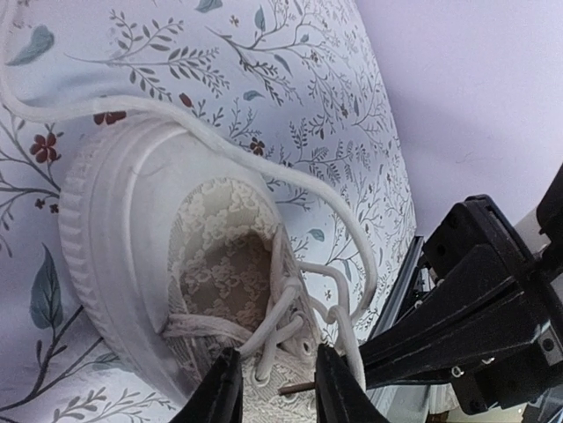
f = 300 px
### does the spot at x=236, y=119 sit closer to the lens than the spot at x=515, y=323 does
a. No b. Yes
a.

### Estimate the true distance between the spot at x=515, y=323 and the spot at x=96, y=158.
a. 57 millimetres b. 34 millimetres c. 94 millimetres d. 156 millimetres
d.

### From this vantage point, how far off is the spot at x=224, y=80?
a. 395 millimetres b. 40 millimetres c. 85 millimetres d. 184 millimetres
d.

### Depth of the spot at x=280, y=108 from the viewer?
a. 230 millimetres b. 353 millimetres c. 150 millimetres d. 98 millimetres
a.

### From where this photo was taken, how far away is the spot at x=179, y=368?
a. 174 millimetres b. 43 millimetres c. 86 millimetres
c.

